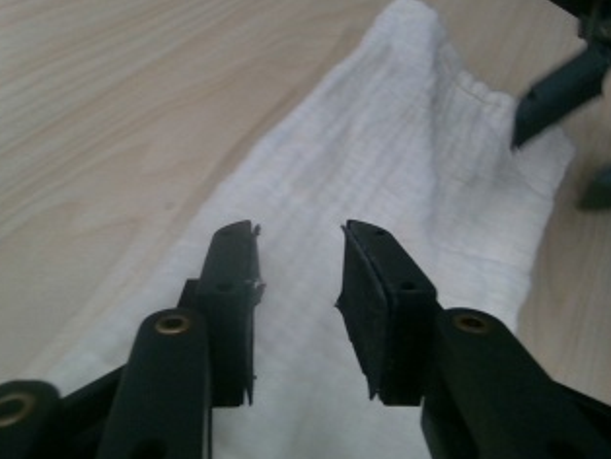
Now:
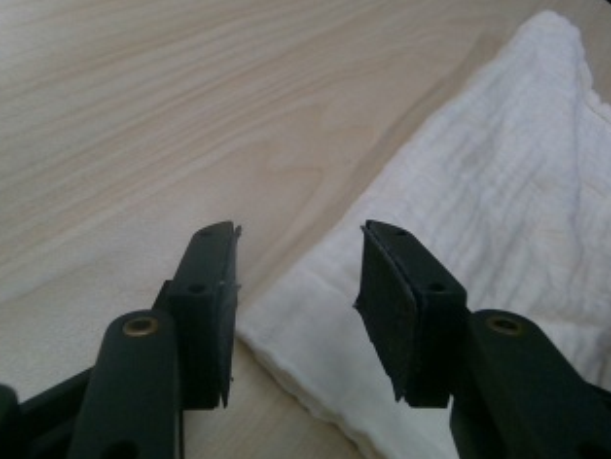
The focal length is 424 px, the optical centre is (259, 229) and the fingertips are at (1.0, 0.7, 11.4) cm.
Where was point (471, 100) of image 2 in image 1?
[304, 113]
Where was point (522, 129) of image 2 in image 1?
[373, 132]
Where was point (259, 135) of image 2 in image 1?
[62, 195]
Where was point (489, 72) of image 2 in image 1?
[331, 77]
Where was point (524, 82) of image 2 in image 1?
[376, 79]
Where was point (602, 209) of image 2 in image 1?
[471, 202]
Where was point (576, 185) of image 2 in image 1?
[434, 183]
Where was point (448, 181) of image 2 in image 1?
[267, 214]
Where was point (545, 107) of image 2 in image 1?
[401, 103]
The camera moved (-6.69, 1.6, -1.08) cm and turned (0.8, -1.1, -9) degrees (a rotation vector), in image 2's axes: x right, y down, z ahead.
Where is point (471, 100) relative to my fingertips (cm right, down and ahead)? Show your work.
Match in image 1: (304, 113)
Lens distortion: small
Without the rotation = (304, 113) rotated by (-0.8, 1.1, 9) degrees = (329, 128)
Disparity in x = 329 − 471 = -142 px
Pixels from centre = 329 − 259 = 70 px
Depth = (focal length × move right − pixels from centre × move ahead) ÷ disparity = (424 × (-6.69) − 70 × (-1.08)) ÷ (-142) = (-2836.56 − (-75.6)) ÷ (-142) = -2760.96 ÷ (-142) = 19.4 cm
Right of the camera = (x − centre x) × depth ÷ focal length = (471 − 259) × 19.4 ÷ 424 = 9.7 cm
Down from the camera = (y − centre y) × depth ÷ focal length = (100 − 229) × 19.4 ÷ 424 = -5.9 cm
From the fingertips = (right, down, depth) − fingertips = (9.7, -5.9, 19.4) − (1.0, 0.7, 11.4) = (8.7, -6.6, 8.0) cm
Between the fingers? no
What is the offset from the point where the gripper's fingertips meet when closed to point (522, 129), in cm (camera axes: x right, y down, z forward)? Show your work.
Match in image 1: (373, 132)
Lens distortion: small
Without the rotation = (373, 132) rotated by (-0.8, 1.1, 9) degrees = (395, 157)
Disparity in x = 395 − 522 = -127 px
Pixels from centre = 395 − 259 = 136 px
Depth = (focal length × move right − pixels from centre × move ahead) ÷ disparity = (424 × (-6.69) − 136 × (-1.08)) ÷ (-127) = (-2836.56 − (-146.88)) ÷ (-127) = -2689.68 ÷ (-127) = 21.2 cm
Right of the camera ≈ 13.3 cm
Down from the camera ≈ -5.1 cm
From the fingertips = (right, down, depth) − fingertips = (13.3, -5.1, 21.2) − (1.0, 0.7, 11.4) = (12.3, -5.8, 9.8) cm
Between the fingers? no
